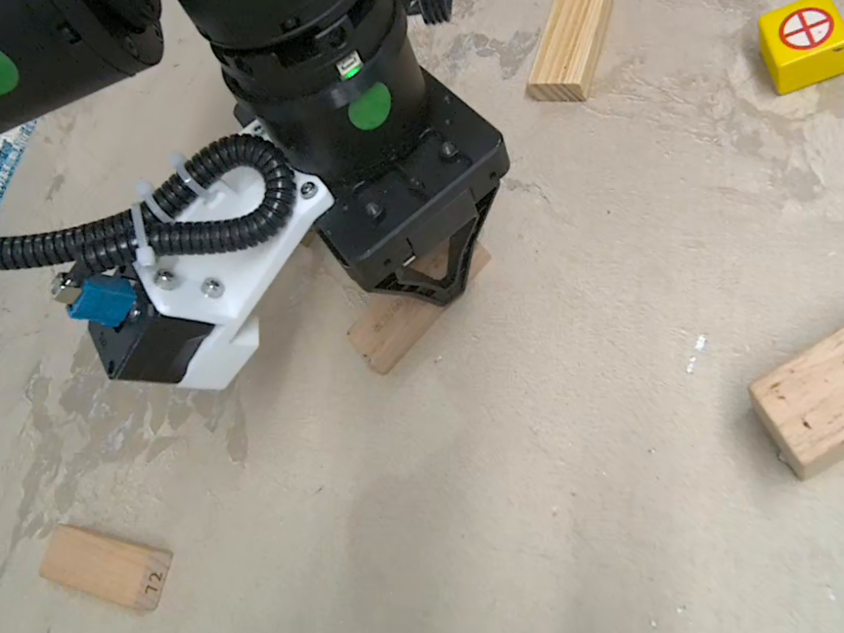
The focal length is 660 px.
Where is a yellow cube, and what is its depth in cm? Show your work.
Pixel: (803, 32)
Edges: (791, 6), (820, 82)
Size in the image = sqrt((820 - 791)^2 + (82 - 6)^2) = 81 px
Real size: about 3.3 cm
Depth = focal length * real size / size in the image = 660 * 3.3 / 81 = 26.9 cm
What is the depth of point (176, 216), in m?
0.21
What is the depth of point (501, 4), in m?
0.39
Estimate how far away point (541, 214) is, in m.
0.32
